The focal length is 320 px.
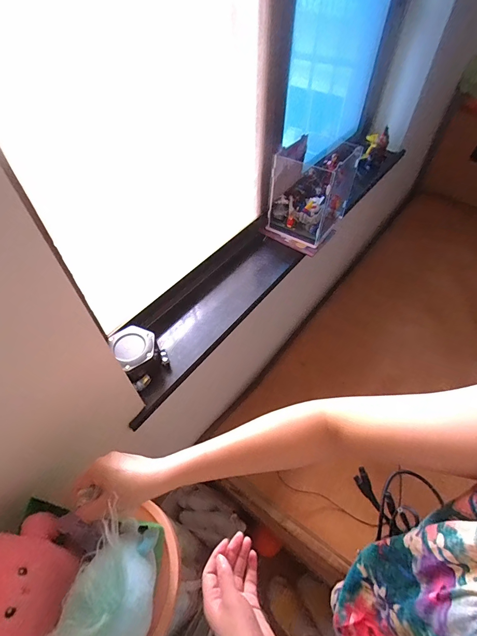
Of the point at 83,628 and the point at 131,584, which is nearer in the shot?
the point at 83,628

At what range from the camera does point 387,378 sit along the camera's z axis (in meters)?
1.362

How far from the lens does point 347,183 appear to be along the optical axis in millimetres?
1029

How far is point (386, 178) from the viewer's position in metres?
1.518

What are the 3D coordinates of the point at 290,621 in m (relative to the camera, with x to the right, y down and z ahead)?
(0.175, 1.021, 1.080)

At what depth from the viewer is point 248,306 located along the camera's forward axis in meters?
0.835

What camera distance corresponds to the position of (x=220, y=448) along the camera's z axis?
1.344ft

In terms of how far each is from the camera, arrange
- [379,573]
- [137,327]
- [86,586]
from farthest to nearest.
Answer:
[137,327] > [379,573] > [86,586]

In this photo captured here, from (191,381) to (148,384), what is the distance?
55.9 centimetres

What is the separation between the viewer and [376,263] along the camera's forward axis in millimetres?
1775

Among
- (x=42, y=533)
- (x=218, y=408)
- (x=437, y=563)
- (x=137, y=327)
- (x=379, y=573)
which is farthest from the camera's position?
(x=218, y=408)

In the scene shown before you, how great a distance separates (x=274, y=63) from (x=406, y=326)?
3.975 ft

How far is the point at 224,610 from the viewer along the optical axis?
373mm

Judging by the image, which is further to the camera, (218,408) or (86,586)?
(218,408)

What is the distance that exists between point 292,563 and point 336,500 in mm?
463

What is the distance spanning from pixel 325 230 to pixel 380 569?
34.82 inches

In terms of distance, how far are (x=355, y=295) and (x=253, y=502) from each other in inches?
45.18

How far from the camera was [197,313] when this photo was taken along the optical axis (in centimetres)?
83.9

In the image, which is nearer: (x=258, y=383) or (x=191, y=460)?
(x=191, y=460)

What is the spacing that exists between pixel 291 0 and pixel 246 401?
3.945 feet

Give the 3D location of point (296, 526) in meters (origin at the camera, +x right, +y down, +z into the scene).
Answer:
(0.159, 0.575, 0.883)

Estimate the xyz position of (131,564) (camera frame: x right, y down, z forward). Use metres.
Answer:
(-0.120, 0.276, 0.360)

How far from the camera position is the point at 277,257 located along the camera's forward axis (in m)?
0.981
